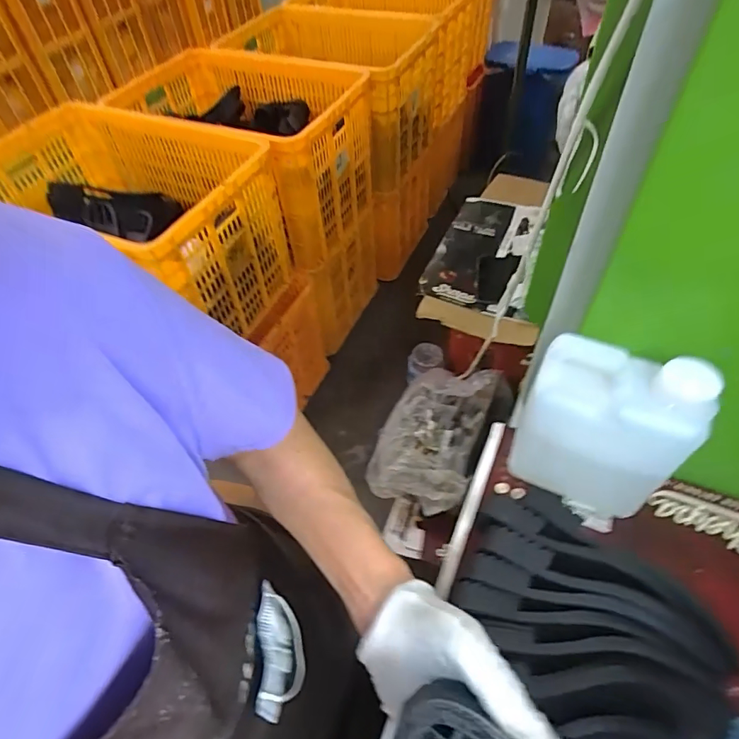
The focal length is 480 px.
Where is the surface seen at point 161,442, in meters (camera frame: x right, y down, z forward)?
(-0.108, 0.038, 0.248)

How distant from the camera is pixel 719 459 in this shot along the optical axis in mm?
464

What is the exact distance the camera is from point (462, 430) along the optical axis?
4.184 feet

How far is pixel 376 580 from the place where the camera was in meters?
0.31

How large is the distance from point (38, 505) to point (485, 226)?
4.966 feet

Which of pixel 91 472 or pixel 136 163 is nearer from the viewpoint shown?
pixel 91 472

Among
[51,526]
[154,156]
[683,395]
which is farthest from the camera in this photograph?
[154,156]

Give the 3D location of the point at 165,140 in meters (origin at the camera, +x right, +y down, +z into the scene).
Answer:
(-0.538, -0.603, 1.258)

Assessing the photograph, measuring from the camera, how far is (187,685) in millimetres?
210

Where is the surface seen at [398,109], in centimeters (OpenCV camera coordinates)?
(9.2, -83.9, 153.9)

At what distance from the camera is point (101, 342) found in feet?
0.72

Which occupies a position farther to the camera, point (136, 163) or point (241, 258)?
point (136, 163)

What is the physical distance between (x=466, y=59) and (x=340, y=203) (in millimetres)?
1430

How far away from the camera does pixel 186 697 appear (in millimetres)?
209

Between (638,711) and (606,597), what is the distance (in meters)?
0.07

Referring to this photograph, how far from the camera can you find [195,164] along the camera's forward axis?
49.97 inches

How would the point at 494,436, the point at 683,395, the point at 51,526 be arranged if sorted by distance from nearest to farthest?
the point at 51,526, the point at 683,395, the point at 494,436

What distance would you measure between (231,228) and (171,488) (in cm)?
93.2

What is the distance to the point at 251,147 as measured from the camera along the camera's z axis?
45.67 inches

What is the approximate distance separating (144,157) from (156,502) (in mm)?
1355

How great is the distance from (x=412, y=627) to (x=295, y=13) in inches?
83.08

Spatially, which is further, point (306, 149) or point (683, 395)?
point (306, 149)

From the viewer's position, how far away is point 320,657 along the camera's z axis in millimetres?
469
